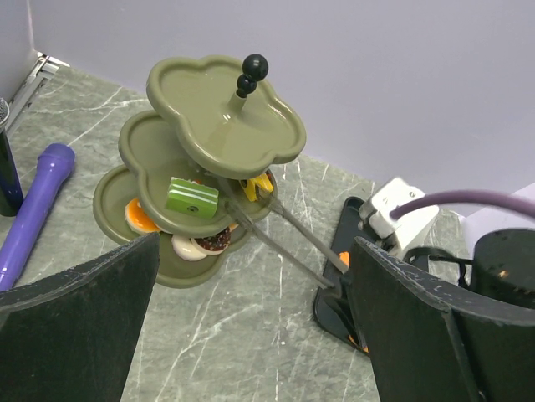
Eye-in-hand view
gripper advance needed to reach the green pastry near 191,197:
19.3 centimeters
end effector tip to the olive stand near 201,100 distance:
29.1 centimeters
the green pastry near 191,197 side-to-side offset relative to the gripper:
9.3 centimeters left
